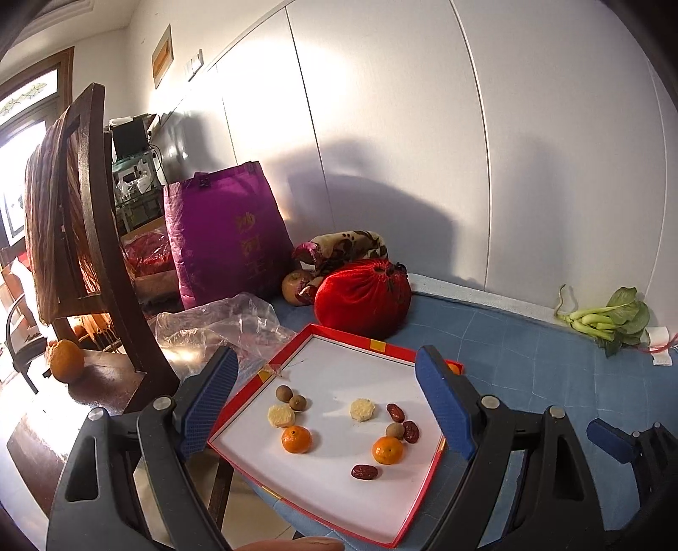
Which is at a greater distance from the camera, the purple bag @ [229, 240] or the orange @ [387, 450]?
The purple bag.

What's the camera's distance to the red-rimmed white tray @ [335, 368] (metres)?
0.378 metres.

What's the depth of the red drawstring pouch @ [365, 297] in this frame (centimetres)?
42.0 centimetres.

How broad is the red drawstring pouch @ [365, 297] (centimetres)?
16.1 centimetres.

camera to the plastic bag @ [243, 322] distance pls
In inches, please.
16.4 inches.

